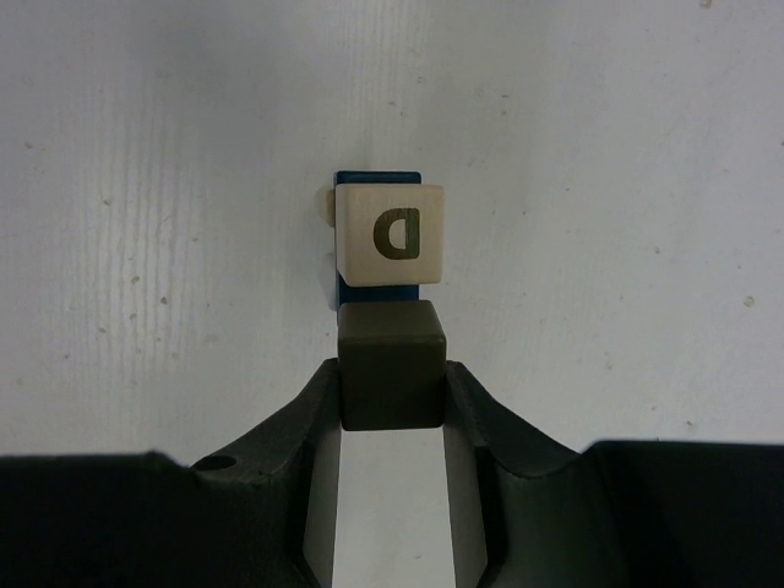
Is the blue block at x=347, y=293 right or left of the gripper's fingertips from this viewpoint?
Answer:
left
With the gripper heading straight on, would it pass within 5 cm of the lettered block at x=387, y=223?
Answer:
yes
From what you can see on screen, is the dark olive cube at x=390, y=342 up or down from the lettered block at x=387, y=223?
Answer:
down
